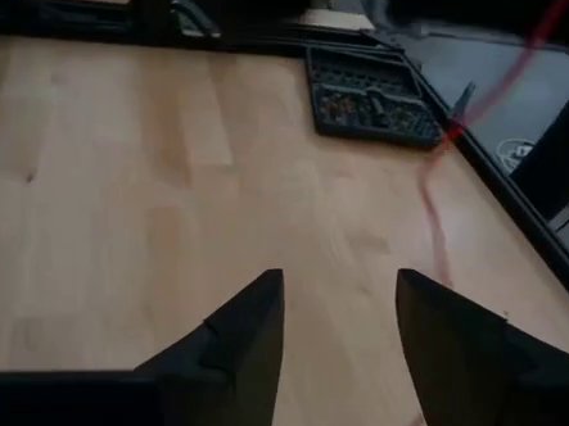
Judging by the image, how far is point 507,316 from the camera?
0.37m

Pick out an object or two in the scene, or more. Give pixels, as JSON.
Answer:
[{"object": "blurred red strand", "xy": [434, 214]}]

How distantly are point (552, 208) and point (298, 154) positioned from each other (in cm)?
80.4

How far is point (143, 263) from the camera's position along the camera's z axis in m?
0.33

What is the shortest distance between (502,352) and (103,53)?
561 mm

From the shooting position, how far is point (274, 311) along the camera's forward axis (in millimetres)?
83

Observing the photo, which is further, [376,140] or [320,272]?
[376,140]

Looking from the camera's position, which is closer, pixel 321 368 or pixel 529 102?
pixel 321 368

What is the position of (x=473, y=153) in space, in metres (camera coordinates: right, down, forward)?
(0.240, -0.076, 0.519)

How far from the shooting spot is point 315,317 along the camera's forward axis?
12.84 inches

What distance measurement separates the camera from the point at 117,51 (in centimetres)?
52.3

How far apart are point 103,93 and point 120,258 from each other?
22.6 centimetres

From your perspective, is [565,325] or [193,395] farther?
[565,325]

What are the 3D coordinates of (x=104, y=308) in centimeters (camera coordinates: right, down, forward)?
(-12.6, 6.7, 29.6)

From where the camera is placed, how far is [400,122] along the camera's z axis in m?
0.52

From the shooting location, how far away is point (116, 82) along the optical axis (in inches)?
18.85

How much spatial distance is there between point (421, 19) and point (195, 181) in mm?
296

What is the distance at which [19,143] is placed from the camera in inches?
15.13
